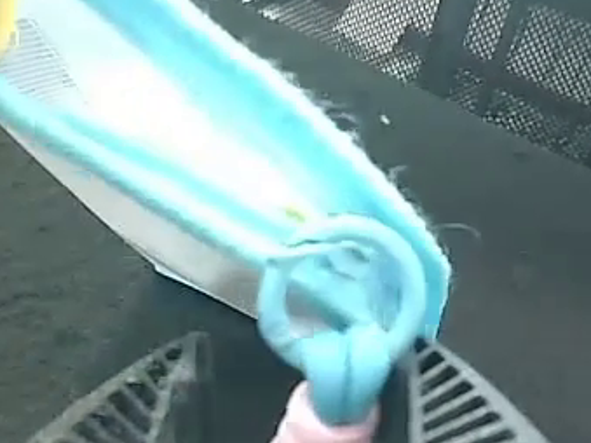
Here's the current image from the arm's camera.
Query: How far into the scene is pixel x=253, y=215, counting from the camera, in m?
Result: Around 0.142 m
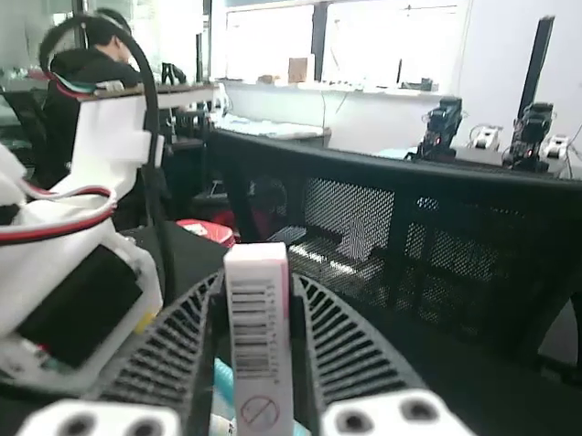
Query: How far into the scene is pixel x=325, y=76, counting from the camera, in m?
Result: Around 2.497 m
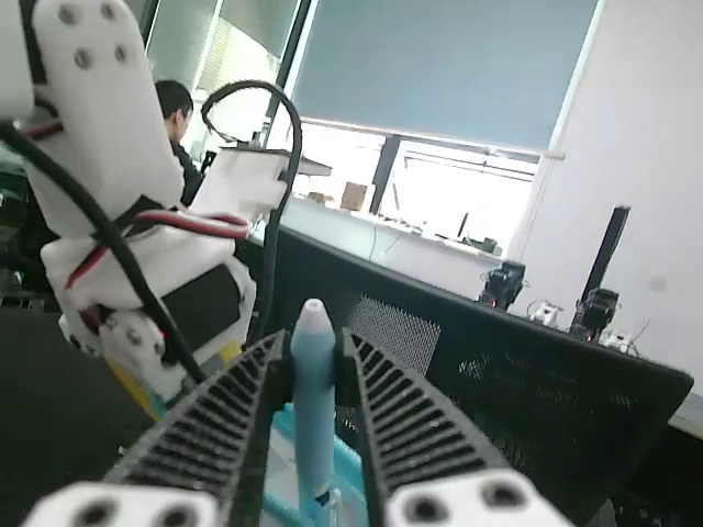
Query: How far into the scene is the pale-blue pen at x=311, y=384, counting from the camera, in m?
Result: Around 0.123 m
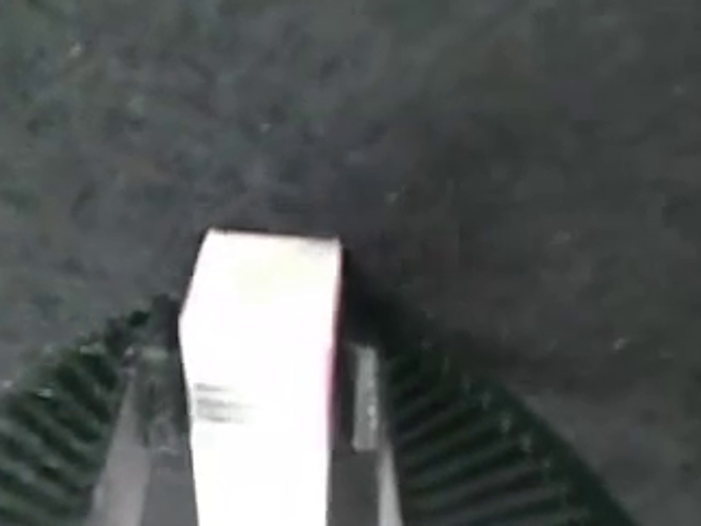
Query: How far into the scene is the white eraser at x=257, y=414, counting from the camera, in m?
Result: Around 0.122 m
